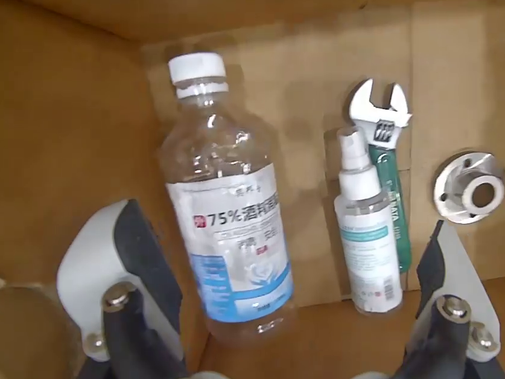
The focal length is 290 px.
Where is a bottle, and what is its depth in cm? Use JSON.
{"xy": [216, 165], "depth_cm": 15.9}
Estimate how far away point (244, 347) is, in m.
0.207
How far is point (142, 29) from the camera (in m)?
0.154
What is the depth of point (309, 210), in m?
0.217
